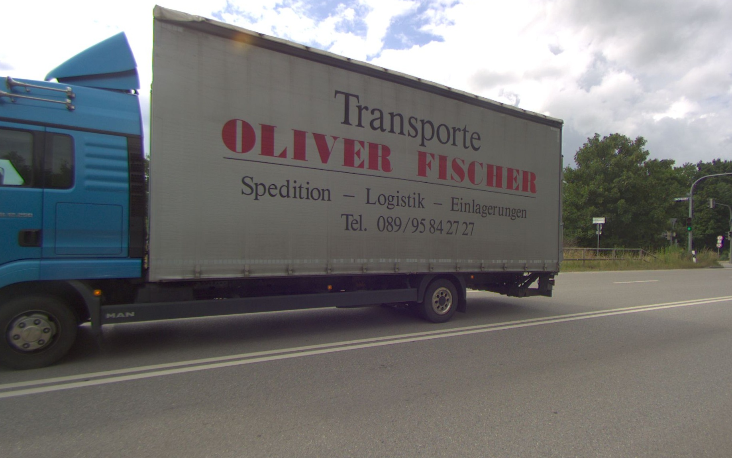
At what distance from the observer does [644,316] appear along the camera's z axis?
759cm

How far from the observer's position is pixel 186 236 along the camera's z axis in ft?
16.1

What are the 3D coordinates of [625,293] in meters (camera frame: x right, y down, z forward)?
(7.24, 1.71, 10.76)

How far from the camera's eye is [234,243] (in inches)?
205

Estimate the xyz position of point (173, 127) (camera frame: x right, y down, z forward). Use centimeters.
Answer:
(-237, -120, 491)

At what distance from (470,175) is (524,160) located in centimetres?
155

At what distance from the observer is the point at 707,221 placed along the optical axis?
2188 inches

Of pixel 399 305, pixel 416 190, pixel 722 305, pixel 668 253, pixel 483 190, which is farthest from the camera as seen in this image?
pixel 668 253

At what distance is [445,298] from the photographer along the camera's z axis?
764 centimetres

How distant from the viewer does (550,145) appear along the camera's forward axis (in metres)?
8.19

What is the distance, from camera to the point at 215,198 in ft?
16.6

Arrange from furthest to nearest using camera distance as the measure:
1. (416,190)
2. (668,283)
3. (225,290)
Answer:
(668,283), (416,190), (225,290)

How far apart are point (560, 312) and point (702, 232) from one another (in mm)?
66327

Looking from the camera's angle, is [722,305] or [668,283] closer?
[722,305]

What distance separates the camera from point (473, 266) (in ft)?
22.9

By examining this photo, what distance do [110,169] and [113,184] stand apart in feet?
0.53

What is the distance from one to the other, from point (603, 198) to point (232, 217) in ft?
106

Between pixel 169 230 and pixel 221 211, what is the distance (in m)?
0.64

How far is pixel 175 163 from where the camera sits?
4.77m

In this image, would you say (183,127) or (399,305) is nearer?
(183,127)

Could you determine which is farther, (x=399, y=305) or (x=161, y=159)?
(x=399, y=305)

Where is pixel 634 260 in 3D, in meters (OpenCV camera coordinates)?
(15.98, 1.79, 22.95)

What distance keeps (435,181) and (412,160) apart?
1.69 ft
